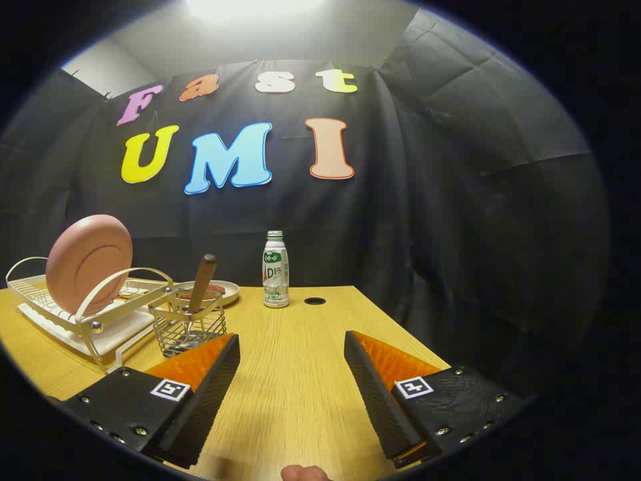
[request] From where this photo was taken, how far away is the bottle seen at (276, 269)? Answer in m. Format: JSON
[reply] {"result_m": 0.458}
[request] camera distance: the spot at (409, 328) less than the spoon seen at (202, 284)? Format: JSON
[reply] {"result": false}
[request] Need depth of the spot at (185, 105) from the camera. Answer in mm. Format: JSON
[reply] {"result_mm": 675}
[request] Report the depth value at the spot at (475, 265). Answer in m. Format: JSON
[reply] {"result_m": 0.489}
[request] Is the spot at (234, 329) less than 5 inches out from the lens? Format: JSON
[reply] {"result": false}
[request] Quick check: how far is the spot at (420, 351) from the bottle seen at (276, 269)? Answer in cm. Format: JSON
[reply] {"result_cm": 33.8}
